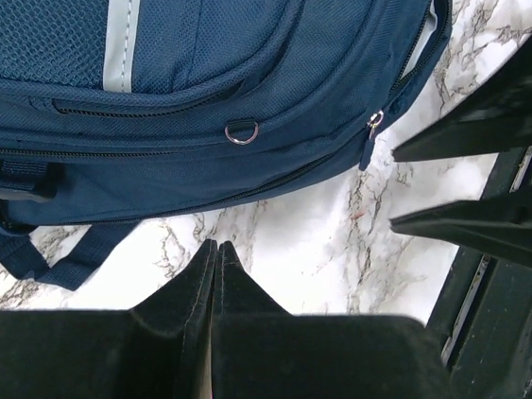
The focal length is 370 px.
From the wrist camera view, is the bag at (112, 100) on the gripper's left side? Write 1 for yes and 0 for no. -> 1
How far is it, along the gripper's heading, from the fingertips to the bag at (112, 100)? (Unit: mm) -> 26
